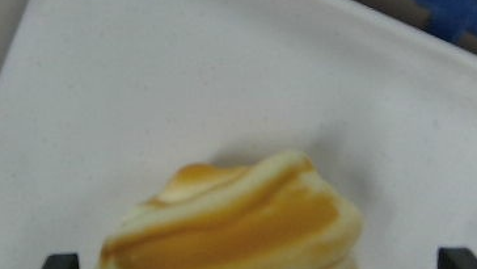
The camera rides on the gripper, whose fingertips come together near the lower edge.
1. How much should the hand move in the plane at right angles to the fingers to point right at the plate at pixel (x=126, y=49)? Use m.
left by 0.034 / up by 0.056
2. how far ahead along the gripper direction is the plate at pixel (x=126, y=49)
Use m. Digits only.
0.006
